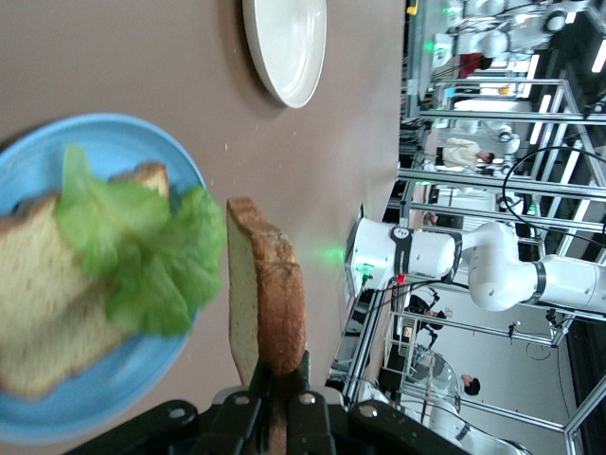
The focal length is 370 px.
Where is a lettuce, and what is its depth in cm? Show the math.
Position in the image: (158, 255)
Edge pixels: (110, 322), (152, 190)
Size in pixels = sqrt((152 - 110)**2 + (322 - 190)**2) = 139 px
Real size ~ 9.3 cm
Distance = focal length * real size / size in pixels = 370 * 9.3 / 139 = 24.8 cm
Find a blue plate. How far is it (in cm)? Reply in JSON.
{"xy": [116, 141], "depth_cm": 24.8}
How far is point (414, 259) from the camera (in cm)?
93.1
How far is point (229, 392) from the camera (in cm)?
12.6
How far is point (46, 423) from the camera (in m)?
0.216
